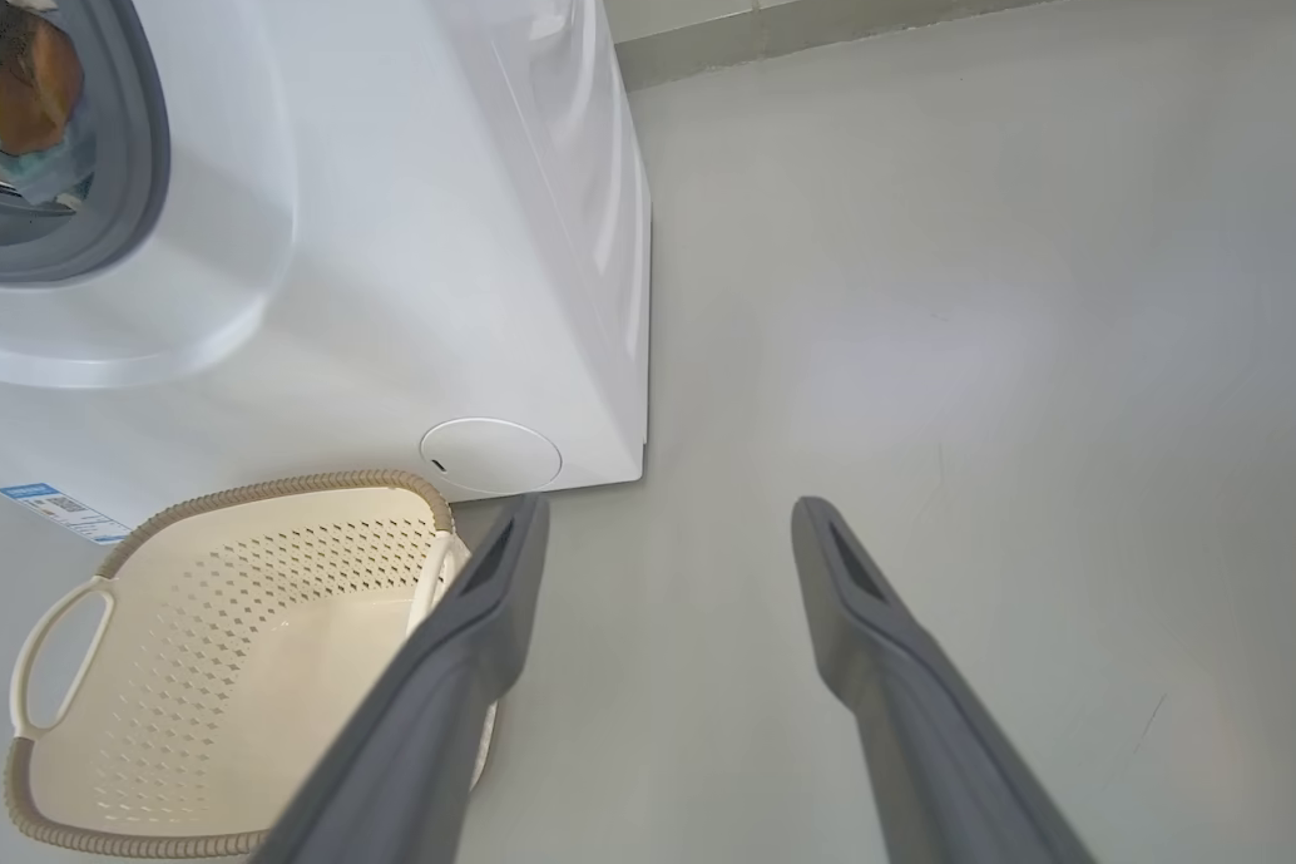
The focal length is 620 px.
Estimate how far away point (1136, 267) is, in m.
0.543
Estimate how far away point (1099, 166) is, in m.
0.630
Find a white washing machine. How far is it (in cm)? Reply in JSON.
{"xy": [412, 213], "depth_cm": 30.4}
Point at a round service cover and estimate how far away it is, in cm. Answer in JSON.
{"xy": [490, 454], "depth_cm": 47.6}
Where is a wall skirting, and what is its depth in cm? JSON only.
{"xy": [851, 13], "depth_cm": 87.1}
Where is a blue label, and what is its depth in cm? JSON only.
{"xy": [55, 507], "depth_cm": 54.5}
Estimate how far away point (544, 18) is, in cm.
36.6
